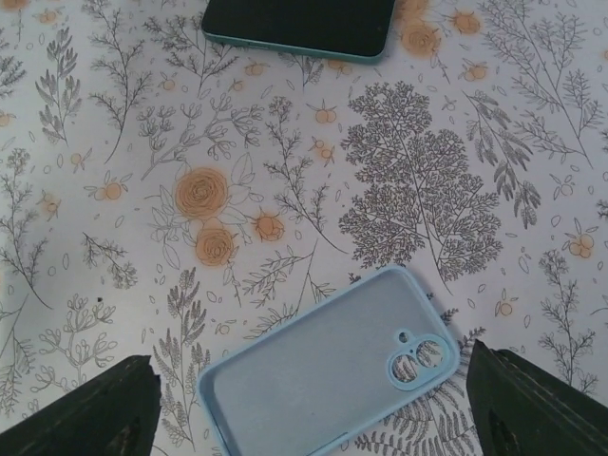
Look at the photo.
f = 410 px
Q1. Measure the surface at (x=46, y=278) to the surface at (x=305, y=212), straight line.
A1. roughly 18.6 centimeters

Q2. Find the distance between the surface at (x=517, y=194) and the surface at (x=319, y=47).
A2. My estimate is 17.9 centimeters.

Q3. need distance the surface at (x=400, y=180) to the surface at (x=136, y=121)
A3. ~20.3 centimeters

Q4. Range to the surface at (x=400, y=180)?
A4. About 28.3 centimeters from the camera.

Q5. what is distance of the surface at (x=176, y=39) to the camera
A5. Around 33.1 centimeters.

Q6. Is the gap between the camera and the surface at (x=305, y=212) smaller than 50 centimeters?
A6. yes

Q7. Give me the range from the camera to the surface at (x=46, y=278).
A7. About 28.5 centimeters from the camera.

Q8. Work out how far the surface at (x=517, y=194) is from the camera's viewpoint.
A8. About 27.4 centimeters.

